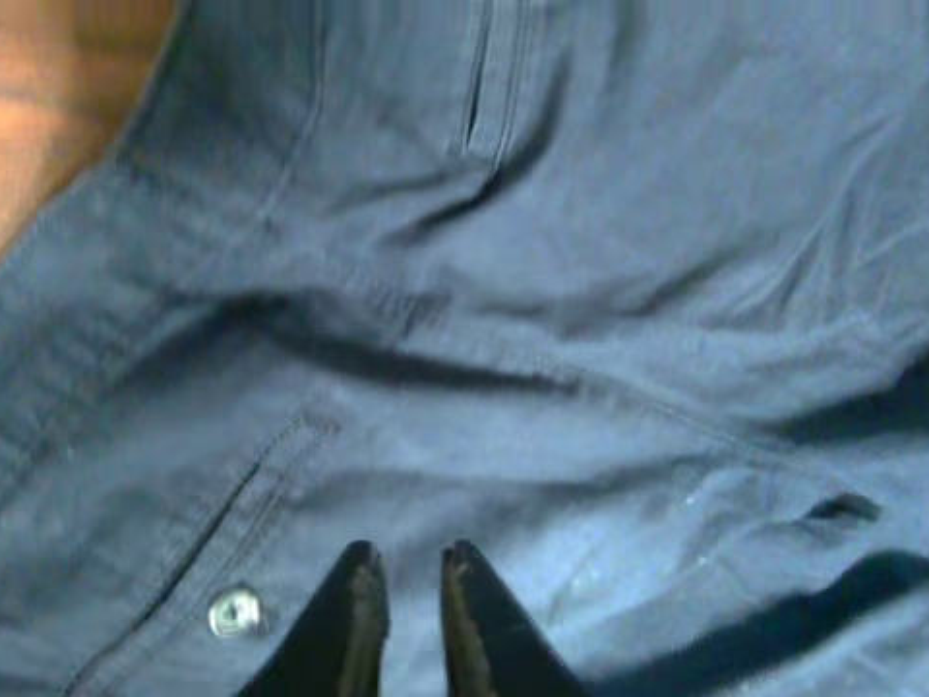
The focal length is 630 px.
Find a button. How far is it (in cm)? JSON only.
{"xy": [237, 610], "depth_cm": 22.2}
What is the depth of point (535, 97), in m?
0.212
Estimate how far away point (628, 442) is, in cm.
25.5
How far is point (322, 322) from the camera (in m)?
0.210
